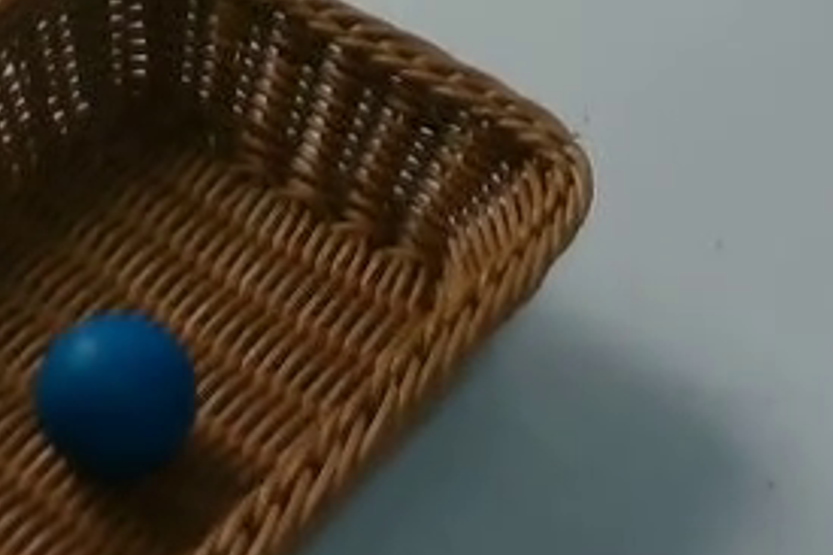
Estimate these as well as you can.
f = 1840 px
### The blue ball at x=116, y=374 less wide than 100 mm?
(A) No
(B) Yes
B

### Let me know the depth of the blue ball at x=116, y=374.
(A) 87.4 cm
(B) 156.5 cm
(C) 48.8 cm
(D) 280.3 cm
C

